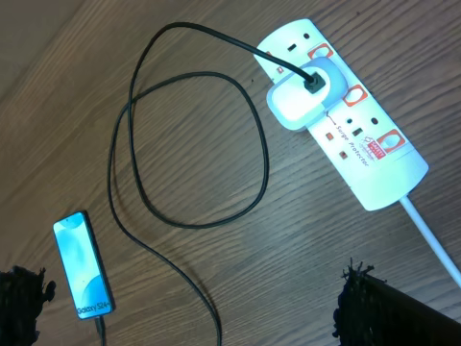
Q: if the hand moves 430 mm straight ahead, does it still fall short of the small red switches at pixel (x=386, y=146)
True or false?
A: false
Q: if the hand moves 90 mm straight ahead, does it still fall short of the square white adapter block at pixel (x=303, y=102)
True or false?
A: true
Q: Is the robot's tool lined up with the square white adapter block at pixel (x=303, y=102), allowing 50 mm of error? True or false?
A: false
Q: To get my fingers lined up with the small red switches at pixel (x=386, y=146), which way and how far do I move sideways (mm)?
A: right 177
